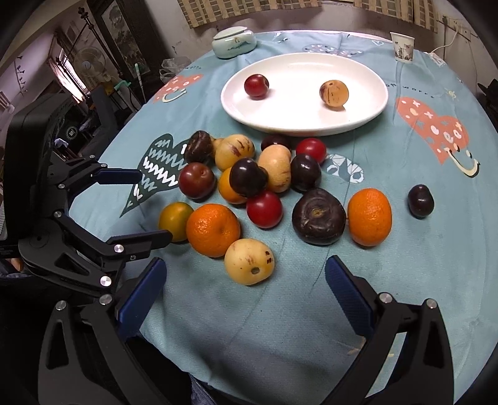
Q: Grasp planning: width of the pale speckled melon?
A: 3.7 cm
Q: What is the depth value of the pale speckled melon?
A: 13.2 cm
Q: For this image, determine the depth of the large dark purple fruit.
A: 14.3 cm
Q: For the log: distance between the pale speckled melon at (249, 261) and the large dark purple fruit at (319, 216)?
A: 6.4 cm
